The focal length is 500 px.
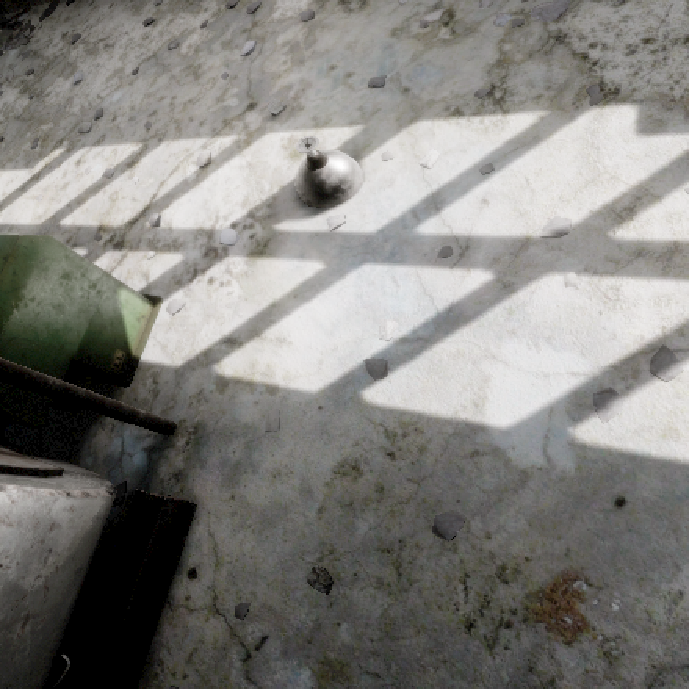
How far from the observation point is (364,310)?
146 inches

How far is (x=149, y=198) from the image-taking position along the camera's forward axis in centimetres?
506

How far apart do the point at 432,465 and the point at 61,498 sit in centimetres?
205

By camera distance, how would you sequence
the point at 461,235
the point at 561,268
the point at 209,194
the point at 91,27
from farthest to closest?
the point at 91,27, the point at 209,194, the point at 461,235, the point at 561,268

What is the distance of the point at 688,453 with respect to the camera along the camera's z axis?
2726mm

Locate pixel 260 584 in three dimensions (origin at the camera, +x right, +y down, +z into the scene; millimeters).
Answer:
(-548, 1554, 3222)

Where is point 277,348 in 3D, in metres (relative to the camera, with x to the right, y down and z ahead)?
(-0.52, 0.03, 3.84)

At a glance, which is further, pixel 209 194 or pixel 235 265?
pixel 209 194

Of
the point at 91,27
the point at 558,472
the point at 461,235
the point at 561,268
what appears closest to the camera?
the point at 558,472

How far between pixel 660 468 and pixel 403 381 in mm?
1495

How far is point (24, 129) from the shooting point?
6.51m

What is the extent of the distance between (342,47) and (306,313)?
284cm

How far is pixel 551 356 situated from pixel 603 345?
0.95 feet

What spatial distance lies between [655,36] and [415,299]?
2.57m

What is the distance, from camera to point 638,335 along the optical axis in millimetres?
3019

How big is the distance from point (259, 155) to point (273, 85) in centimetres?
89

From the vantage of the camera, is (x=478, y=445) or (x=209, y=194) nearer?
(x=478, y=445)

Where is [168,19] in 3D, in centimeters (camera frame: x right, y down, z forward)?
(-224, -411, 623)

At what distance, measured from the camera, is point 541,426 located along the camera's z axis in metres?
3.01

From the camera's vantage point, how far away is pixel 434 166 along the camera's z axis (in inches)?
156

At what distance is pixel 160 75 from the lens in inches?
229

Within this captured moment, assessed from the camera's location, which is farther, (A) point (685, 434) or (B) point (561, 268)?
(B) point (561, 268)

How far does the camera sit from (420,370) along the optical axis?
3.39 metres
